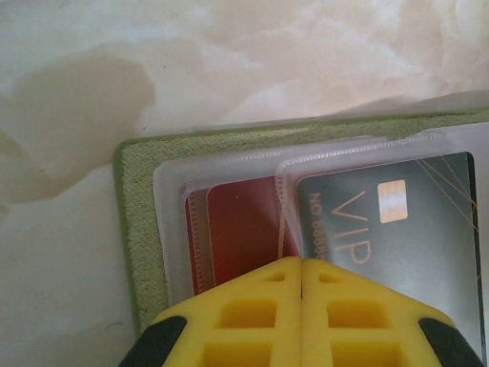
The approach-axis offset between the TCP and the dark grey VIP card at (401, 224) is 2.1 centimetres.
Comparing distances from the fingertips to the red card at (238, 224) and to the olive-green card holder at (132, 195), the shorter one belongs to the red card.
For the TCP to aim directly at the dark grey VIP card at (401, 224), the required in-plane correction is 3.0 centimetres to the right and 0.0 centimetres up.
